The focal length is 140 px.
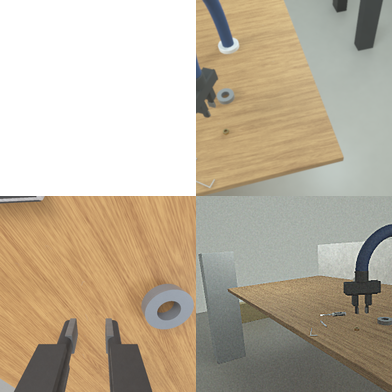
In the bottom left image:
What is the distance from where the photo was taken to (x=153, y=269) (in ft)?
0.581

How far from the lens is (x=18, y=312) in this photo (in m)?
0.211

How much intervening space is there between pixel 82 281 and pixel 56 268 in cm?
3.8

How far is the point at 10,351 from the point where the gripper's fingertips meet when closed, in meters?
0.192

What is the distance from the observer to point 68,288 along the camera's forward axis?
0.627 ft

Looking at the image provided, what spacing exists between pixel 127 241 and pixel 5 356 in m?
0.294

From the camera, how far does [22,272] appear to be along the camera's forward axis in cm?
18.1

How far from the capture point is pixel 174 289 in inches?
6.65

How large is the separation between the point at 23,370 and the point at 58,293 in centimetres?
20.1

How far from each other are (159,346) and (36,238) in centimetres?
25.5

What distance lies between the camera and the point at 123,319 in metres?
0.215

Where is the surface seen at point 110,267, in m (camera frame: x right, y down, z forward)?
(0.016, -0.035, 0.176)

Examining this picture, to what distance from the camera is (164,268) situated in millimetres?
176

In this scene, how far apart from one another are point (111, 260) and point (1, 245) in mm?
135

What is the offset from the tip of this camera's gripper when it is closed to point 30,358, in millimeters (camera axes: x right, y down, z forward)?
(-121, 84, 104)

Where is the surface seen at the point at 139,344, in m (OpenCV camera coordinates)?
(0.073, 0.090, 0.240)

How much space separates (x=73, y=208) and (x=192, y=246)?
0.146 meters

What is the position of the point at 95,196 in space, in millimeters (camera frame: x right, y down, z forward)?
(-3, -102, 142)

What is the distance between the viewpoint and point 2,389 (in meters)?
1.950

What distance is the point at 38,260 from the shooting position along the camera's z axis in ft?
0.570
